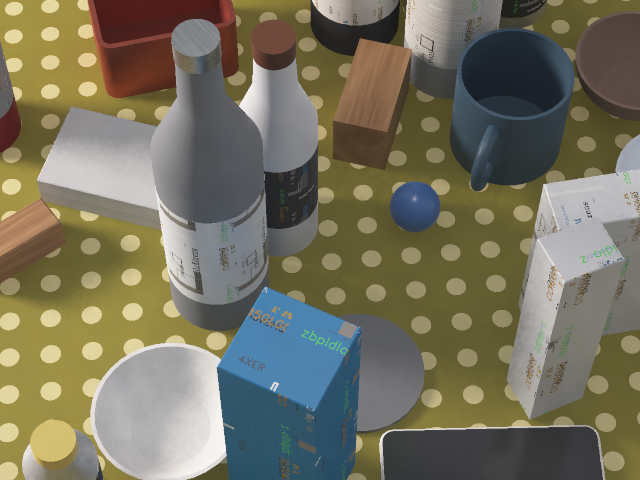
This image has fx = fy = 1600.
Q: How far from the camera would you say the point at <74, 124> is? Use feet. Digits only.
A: 4.2
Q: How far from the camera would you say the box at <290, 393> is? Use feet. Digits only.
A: 3.2
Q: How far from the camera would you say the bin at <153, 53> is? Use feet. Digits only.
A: 4.3
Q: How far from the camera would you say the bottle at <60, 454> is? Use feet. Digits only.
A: 3.4
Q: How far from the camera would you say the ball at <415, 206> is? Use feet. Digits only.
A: 4.1
